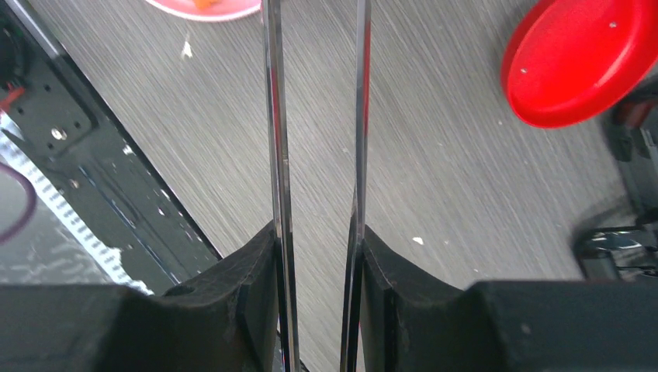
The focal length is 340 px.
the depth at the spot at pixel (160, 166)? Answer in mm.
Estimated at 335 mm.
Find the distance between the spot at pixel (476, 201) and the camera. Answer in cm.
The camera is 31.5 cm from the spot at pixel (476, 201).
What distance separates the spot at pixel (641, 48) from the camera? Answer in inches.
9.6 in.
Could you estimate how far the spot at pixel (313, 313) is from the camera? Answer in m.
The depth is 0.376 m.
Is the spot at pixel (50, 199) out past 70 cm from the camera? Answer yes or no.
No.
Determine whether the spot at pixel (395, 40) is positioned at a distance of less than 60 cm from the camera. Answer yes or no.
Yes.
